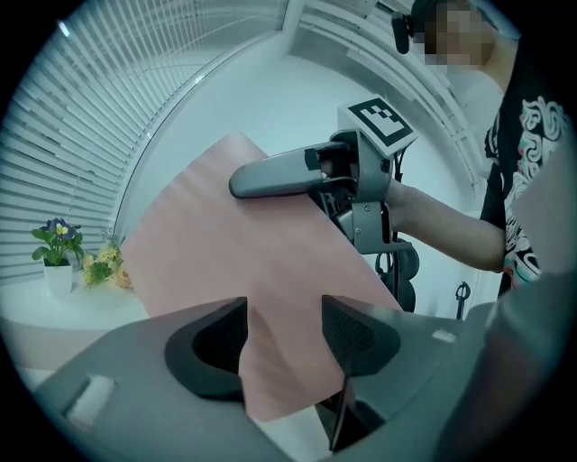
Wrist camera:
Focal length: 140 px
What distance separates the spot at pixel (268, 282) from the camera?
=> 4.6 in
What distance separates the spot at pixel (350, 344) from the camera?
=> 1.8 in
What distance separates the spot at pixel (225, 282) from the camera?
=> 4.2 in
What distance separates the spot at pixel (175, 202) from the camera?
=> 5.1 in
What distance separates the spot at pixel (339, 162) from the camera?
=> 4.6 in
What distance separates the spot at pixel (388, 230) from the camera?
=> 4.8 in
